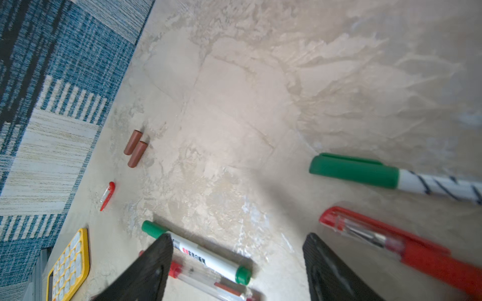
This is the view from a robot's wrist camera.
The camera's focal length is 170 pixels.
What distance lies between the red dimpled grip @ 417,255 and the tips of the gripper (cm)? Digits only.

8.4

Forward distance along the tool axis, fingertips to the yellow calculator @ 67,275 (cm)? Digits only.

10.7

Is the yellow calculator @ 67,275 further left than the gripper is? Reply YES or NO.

YES

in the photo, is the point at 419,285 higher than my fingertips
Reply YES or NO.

NO

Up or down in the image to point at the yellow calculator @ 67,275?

down

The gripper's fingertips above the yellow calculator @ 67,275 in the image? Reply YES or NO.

YES

